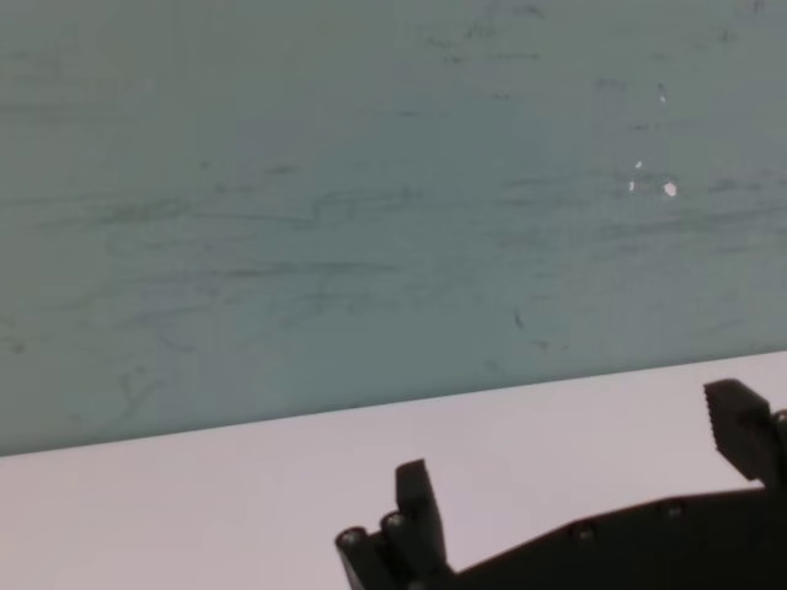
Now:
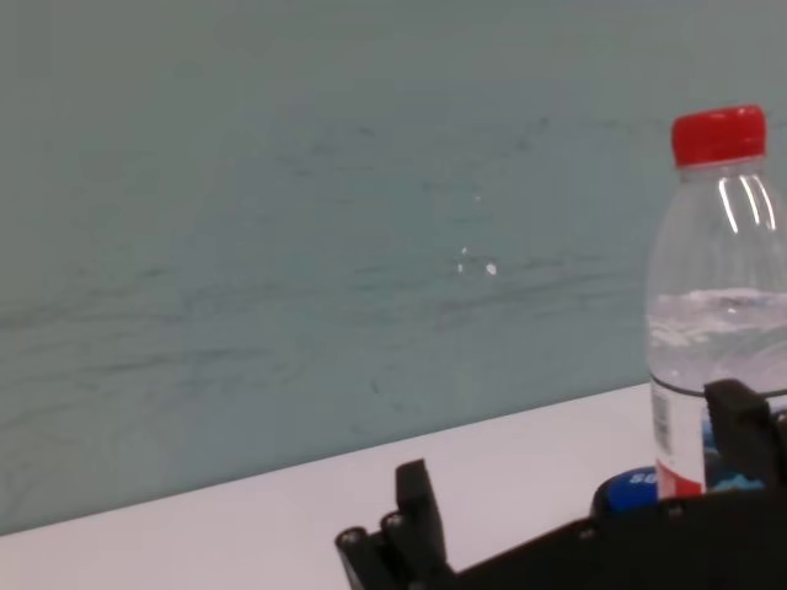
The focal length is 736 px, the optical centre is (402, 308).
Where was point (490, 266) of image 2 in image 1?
[668, 186]
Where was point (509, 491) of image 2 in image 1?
[678, 455]
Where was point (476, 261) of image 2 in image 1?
[653, 179]
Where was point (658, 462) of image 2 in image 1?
out of view
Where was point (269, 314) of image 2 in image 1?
[404, 227]
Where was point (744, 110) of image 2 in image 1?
out of view
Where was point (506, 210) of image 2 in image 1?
[696, 119]
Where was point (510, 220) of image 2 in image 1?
[701, 131]
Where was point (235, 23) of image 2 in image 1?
out of view
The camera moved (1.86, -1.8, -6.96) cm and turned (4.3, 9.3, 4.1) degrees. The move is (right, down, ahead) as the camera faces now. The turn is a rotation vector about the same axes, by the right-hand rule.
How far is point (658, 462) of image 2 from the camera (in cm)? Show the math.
Match in image 1: out of view, so can't triangulate
Depth by eye ~ 30.5 cm
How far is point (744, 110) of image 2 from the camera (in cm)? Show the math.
Match in image 1: out of view, so can't triangulate
Depth by eye ~ 26.8 cm
